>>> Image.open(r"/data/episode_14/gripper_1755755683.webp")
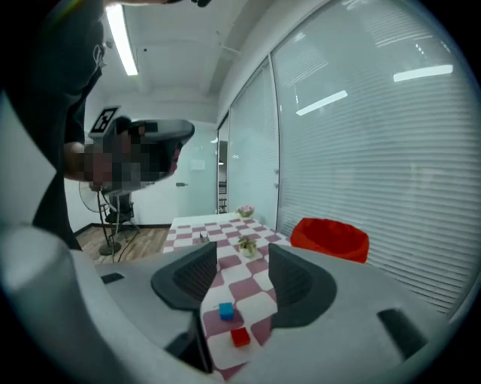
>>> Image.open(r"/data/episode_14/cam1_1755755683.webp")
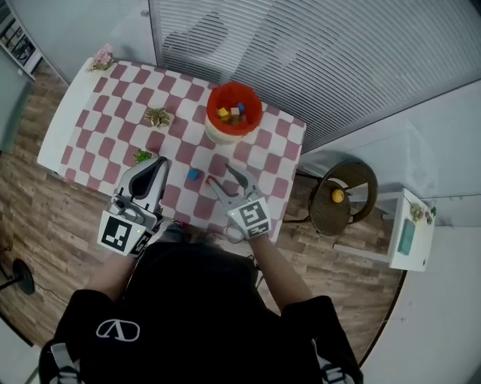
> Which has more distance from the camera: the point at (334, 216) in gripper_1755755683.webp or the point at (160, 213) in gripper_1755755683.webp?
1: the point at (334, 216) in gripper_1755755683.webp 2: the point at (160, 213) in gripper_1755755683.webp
2
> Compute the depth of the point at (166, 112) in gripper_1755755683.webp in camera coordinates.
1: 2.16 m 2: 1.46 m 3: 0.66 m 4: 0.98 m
1
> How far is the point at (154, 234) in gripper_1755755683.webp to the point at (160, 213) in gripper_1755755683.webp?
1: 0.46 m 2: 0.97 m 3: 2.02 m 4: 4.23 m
1
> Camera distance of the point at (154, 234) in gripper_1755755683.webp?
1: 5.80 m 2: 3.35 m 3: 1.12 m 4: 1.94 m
4
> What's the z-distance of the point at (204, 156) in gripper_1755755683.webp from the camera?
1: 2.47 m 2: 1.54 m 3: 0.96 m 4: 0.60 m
1
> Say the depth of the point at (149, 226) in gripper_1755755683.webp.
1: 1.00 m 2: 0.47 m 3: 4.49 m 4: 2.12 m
4
